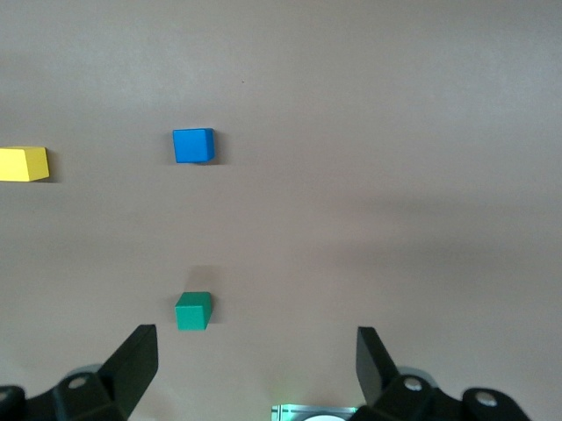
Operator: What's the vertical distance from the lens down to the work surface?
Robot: It's 561mm up.
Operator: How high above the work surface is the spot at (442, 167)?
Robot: It's 0mm up.
